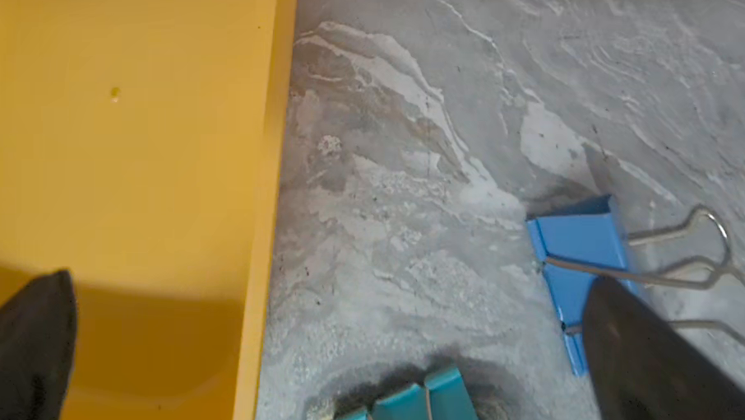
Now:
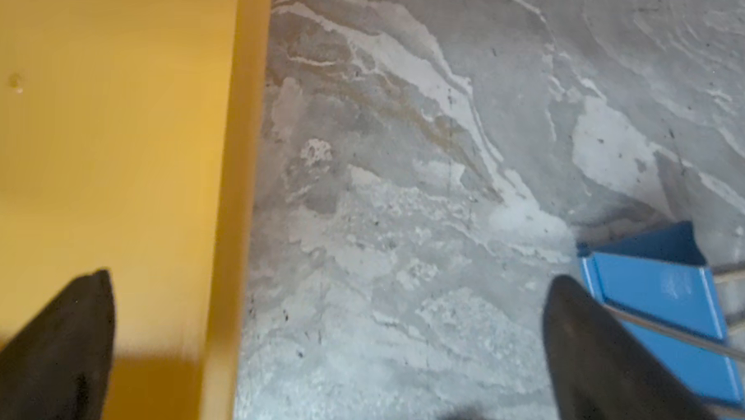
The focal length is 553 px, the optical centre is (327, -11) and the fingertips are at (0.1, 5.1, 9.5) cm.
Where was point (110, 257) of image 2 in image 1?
[174, 224]
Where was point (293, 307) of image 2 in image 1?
[312, 265]
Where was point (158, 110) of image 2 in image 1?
[213, 113]
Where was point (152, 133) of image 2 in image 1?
[209, 130]
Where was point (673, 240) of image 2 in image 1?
[596, 207]
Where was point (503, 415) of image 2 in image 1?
[476, 353]
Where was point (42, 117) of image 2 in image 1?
[130, 117]
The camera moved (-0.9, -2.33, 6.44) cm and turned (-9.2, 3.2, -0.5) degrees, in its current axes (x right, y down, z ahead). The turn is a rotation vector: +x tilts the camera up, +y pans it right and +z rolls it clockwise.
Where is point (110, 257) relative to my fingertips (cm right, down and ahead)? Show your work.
Match in image 1: (174, 224)
Lens distortion: small
With the camera's turn undone = (174, 224) rotated by (9.2, -3.2, 0.5) degrees = (148, 127)
Shift in y = 127 - 257 = -130 px
Pixels from centre = 127 - (-11) = 138 px
Depth = (focal length * move down - pixels from centre * move ahead) / shift = (553 * (-2.33) - 138 * 6.44) / (-130) = (-1288.49 - 888.72) / (-130) = -2177.21 / (-130) = 16.7 cm
Right of the camera: about -6.6 cm
Down from the camera: about 7.6 cm
Offset = (right, down, depth) - fingertips = (-6.6, 7.6, 16.7) - (0.1, 5.1, 9.5) = (-6.7, 2.5, 7.2) cm
If I closed now, would that point be between the fingertips? no
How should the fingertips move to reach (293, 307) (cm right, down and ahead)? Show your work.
Match in image 1: (312, 265)
Lens distortion: small
With the camera's turn undone = (312, 265) rotated by (9.2, -3.2, 0.5) degrees = (281, 162)
Shift in y = 162 - 307 = -145 px
Pixels from centre = 162 - (-11) = 173 px
Depth = (focal length * move down - pixels from centre * move ahead) / shift = (553 * (-2.33) - 173 * 6.44) / (-145) = (-1288.49 - 1114.12) / (-145) = -2402.61 / (-145) = 16.6 cm
Right of the camera: about -1.0 cm
Down from the camera: about 8.9 cm
Offset = (right, down, depth) - fingertips = (-1.0, 8.9, 16.6) - (0.1, 5.1, 9.5) = (-1.1, 3.8, 7.1) cm
If I closed now, would that point be between the fingertips? no
